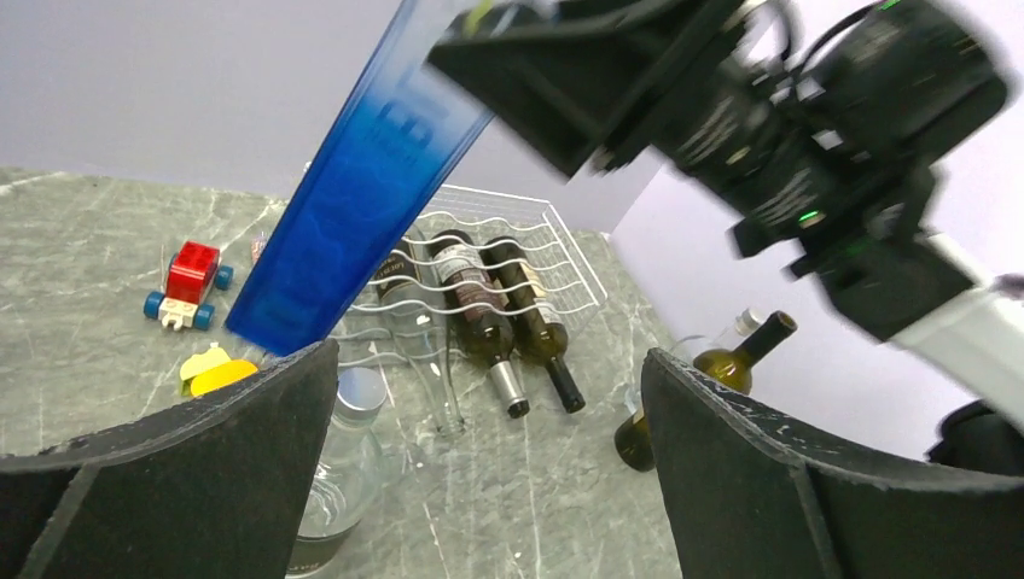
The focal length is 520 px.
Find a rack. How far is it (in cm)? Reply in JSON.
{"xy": [488, 214], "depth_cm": 98.4}
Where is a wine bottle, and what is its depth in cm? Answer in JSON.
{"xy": [542, 337], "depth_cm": 72.4}
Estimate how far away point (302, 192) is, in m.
0.274
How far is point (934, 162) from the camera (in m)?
0.243
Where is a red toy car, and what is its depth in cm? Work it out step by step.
Location: (175, 306)
Endpoints: (171, 326), (209, 247)
Size in the image = sqrt((209 - 171)^2 + (326 - 247)^2) = 88 px
Actual size ≈ 9.0 cm
Distance from the camera = focal length * actual size / size in the image = 520 * 9.0 / 88 = 53.2 cm
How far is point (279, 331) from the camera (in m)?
0.337
